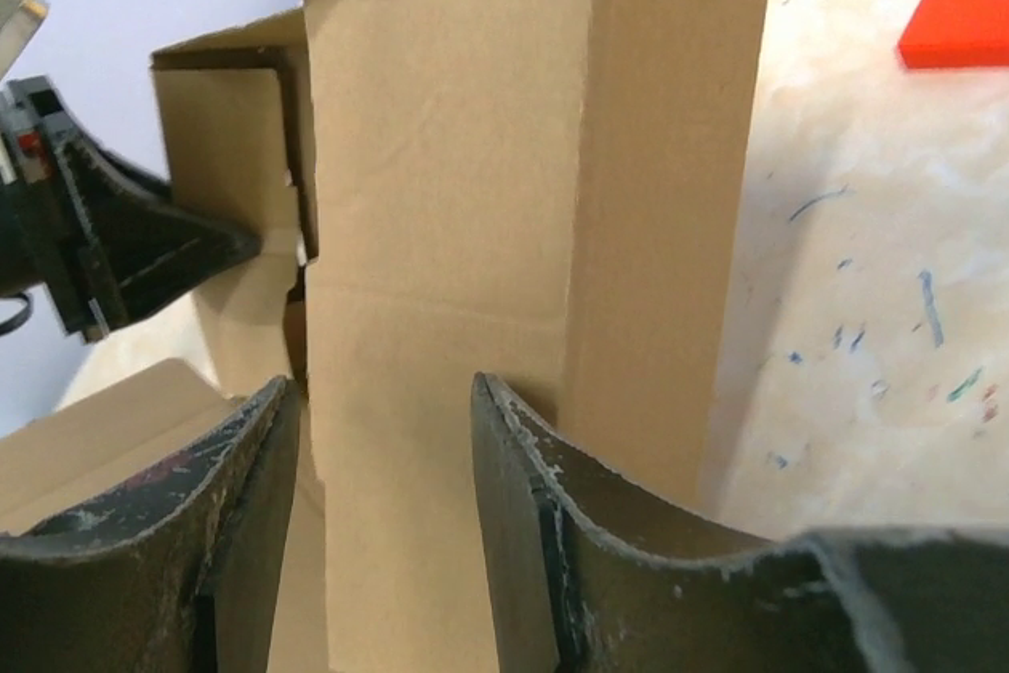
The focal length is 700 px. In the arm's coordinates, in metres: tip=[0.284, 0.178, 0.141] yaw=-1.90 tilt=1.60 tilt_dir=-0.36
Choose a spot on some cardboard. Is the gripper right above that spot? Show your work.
Cardboard: at (532, 79)
Going straight down, the gripper lands at: (426, 414)
Error right in the image ≈ 0.057 m
Error up in the image ≈ 0.031 m
Image right, in the arm's axes = (cos(yaw), sin(yaw)) = (cos(-1.90), sin(-1.90)) = (-0.323, -0.946)
Image up, in the arm's axes = (-sin(yaw), cos(yaw)) = (0.946, -0.323)
Move = error right × image right + error up × image up = 0.057 × (-0.323, -0.946) + 0.031 × (0.946, -0.323) = (0.011, -0.064) m
New position = tip + move = (0.284, 0.178) + (0.011, -0.064) = (0.295, 0.114) m
Distance to move = √(0.011² + (-0.064)²) = 0.065 m
Lined up (within 0.02 m)? 0.065 ≥ 0.02, so no
